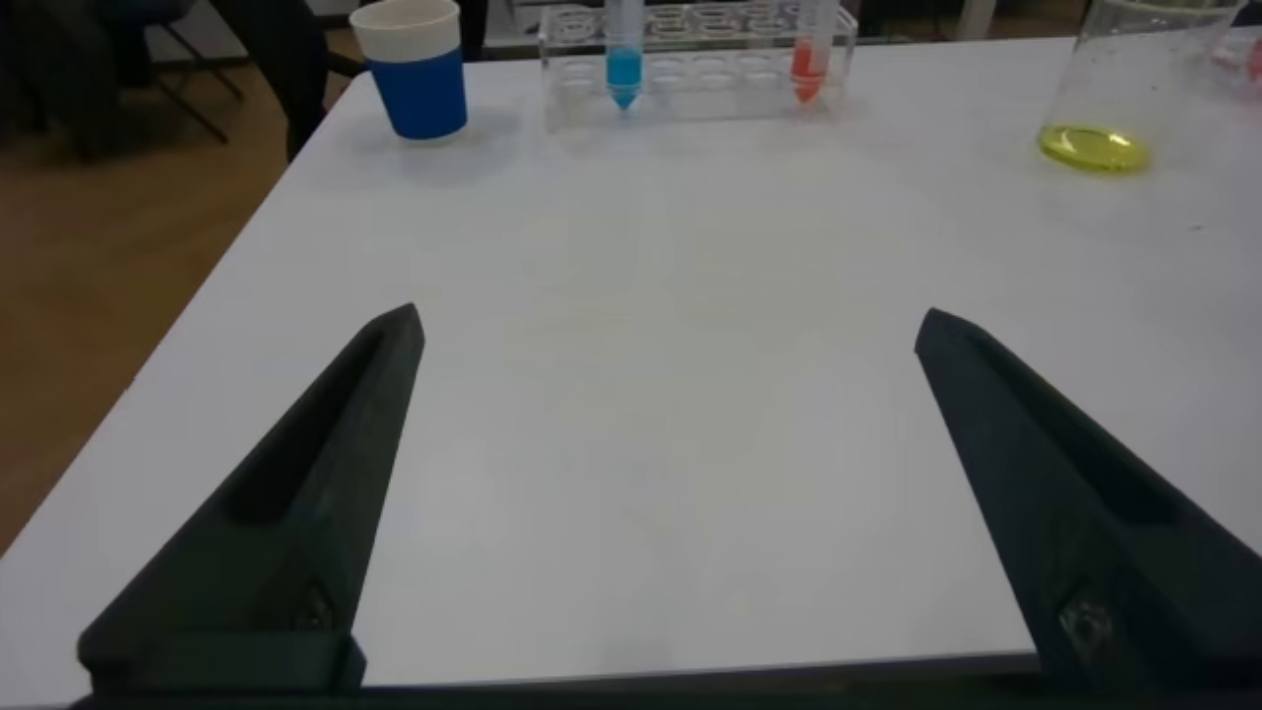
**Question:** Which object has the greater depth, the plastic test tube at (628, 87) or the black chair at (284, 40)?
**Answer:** black chair

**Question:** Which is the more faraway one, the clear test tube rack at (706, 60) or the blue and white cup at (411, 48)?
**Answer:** clear test tube rack

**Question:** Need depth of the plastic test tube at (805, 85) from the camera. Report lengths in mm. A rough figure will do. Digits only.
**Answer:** 500

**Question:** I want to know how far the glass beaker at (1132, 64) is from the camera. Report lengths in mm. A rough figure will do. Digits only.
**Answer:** 391

